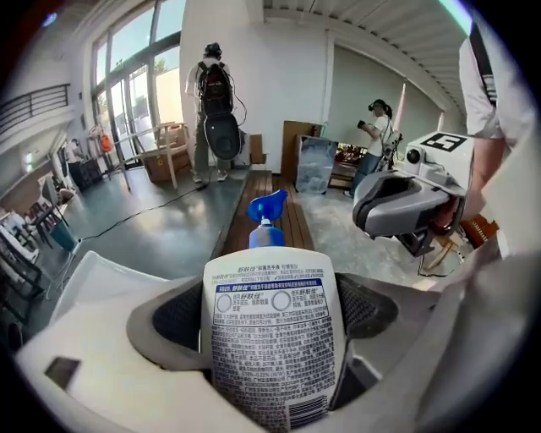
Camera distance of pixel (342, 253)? 113.1 centimetres
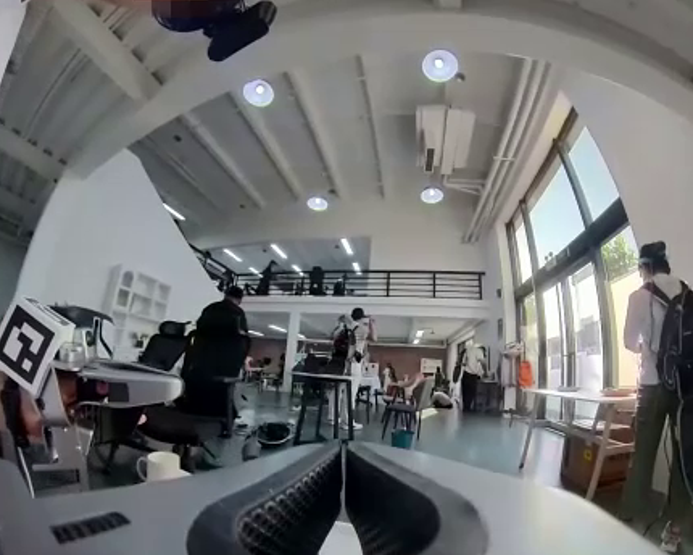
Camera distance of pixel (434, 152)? 457.6 centimetres
